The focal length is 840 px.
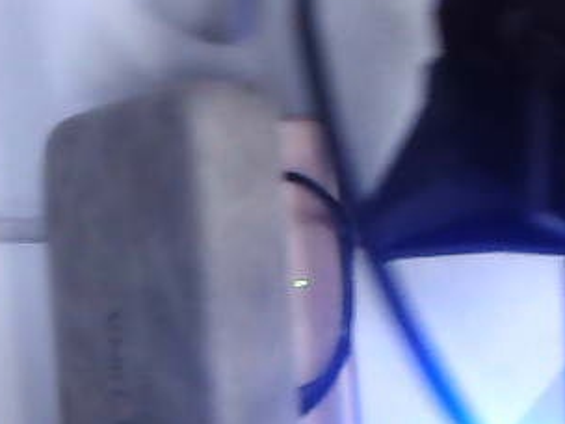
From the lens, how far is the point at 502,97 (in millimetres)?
165

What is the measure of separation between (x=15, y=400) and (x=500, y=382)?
0.15 meters

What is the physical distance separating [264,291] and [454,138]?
0.161ft

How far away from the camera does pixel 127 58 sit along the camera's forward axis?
0.21 metres

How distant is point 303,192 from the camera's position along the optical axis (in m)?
0.22

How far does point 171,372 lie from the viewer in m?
0.14

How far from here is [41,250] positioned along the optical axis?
0.20 meters

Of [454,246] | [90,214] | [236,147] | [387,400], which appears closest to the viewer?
[236,147]

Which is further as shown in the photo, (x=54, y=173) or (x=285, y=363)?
(x=54, y=173)

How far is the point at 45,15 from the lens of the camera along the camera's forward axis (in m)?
0.21

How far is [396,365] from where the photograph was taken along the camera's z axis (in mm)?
251

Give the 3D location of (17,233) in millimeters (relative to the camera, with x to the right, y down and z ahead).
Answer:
(-64, 5, 200)

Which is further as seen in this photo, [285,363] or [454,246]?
[454,246]

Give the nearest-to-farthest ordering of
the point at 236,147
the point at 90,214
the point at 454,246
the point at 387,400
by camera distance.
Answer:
the point at 236,147
the point at 90,214
the point at 454,246
the point at 387,400

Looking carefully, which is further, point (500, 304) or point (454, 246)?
point (500, 304)

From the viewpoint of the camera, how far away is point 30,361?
0.660 ft

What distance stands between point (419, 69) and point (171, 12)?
0.426 feet

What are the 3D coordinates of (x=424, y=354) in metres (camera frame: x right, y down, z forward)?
(0.042, 0.043, 0.256)

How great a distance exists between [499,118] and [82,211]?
82 mm

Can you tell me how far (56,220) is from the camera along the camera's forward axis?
17.1 cm

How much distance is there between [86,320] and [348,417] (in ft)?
0.29

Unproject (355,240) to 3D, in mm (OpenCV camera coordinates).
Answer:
(20, 8, 229)

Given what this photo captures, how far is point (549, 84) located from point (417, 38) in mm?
110
